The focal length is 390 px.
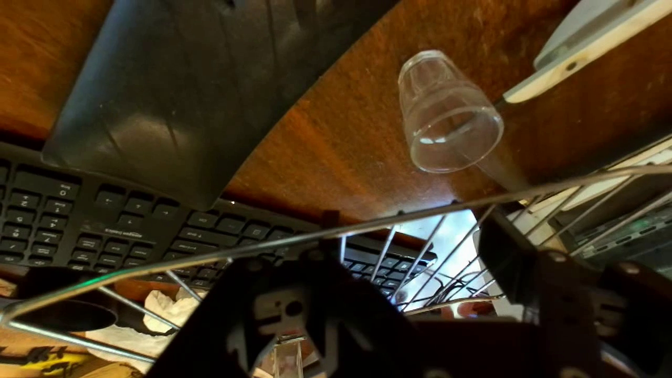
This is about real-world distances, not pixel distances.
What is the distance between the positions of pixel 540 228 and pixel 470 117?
21.1 cm

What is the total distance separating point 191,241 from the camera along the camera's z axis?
33.2 centimetres

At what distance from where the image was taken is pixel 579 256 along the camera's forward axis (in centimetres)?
42.8

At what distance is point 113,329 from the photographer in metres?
0.44

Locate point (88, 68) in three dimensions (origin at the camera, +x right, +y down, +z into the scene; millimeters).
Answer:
(-131, -64, 203)

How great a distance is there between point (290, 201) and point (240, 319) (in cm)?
25.4

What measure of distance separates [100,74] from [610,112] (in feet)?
1.20

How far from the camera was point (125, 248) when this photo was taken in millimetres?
321

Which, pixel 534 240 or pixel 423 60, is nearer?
pixel 423 60

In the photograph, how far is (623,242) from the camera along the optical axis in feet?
1.37

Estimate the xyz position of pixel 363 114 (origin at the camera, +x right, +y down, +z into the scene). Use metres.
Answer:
(0.017, -0.055, 0.276)

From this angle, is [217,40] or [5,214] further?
[5,214]

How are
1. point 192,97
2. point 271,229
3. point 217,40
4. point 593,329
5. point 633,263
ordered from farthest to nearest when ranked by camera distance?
point 271,229 > point 192,97 > point 217,40 > point 633,263 > point 593,329

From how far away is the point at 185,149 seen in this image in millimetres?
250

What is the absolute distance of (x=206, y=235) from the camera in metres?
0.33

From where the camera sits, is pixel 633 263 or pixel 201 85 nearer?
pixel 633 263

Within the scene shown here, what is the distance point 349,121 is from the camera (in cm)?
28.0

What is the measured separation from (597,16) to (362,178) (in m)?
0.19

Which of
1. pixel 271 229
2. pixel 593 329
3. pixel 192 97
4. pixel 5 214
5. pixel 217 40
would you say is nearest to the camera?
pixel 593 329

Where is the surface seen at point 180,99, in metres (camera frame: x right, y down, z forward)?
(-0.091, -0.053, 0.223)

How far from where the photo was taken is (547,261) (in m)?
0.12

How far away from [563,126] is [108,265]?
0.41 m
